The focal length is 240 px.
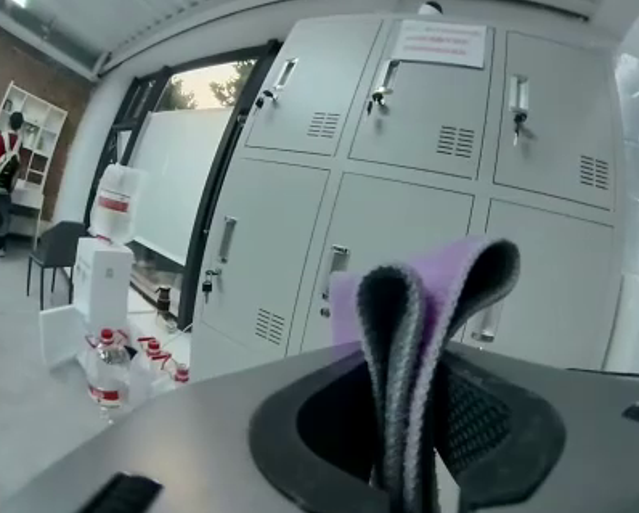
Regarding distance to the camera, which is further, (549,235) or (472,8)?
(472,8)

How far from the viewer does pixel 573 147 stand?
26.3 centimetres

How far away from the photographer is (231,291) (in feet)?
1.908

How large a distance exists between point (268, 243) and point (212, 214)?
1186 millimetres

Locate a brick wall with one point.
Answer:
[65, 97]

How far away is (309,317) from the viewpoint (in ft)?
1.615

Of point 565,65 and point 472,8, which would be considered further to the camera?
point 472,8

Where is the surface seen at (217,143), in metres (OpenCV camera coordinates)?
(-0.794, -0.800, 1.721)

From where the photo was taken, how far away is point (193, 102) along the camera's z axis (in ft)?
6.528

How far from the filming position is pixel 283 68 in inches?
22.13

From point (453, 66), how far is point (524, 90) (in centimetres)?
16.5

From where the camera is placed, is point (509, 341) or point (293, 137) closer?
point (509, 341)

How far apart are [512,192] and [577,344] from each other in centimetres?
31.4

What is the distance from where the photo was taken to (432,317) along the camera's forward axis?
0.240 ft

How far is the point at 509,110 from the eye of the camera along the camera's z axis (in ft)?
1.052

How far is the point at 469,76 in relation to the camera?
35.5 cm

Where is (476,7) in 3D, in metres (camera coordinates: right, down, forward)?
(0.715, -1.312, 0.685)

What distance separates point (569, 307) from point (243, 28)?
2.480 meters
